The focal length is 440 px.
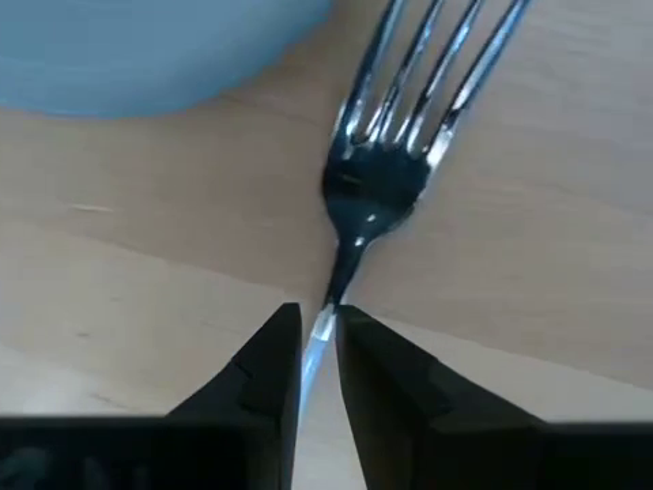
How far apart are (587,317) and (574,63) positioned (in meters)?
0.062

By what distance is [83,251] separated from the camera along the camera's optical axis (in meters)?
0.117

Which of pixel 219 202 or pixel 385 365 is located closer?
pixel 385 365

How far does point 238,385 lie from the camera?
6.1 cm

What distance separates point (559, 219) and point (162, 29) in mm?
100

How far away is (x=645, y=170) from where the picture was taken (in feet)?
0.336

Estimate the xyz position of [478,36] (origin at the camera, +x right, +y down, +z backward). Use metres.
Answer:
(0.031, -0.043, -0.093)

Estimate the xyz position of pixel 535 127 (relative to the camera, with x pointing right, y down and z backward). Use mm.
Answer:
(45, -26, -99)

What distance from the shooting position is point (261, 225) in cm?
11.1

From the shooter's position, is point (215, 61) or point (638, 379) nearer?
point (215, 61)

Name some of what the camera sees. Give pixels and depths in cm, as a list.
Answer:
- fork [393, 142]: 9.9 cm

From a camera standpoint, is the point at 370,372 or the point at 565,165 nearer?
the point at 370,372

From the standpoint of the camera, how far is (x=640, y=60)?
0.093 m

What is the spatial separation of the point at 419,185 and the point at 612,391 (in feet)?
0.266

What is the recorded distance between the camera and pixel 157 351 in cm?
13.0

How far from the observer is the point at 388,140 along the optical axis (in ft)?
0.326

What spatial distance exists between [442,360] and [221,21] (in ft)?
0.336

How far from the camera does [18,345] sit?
0.435 feet
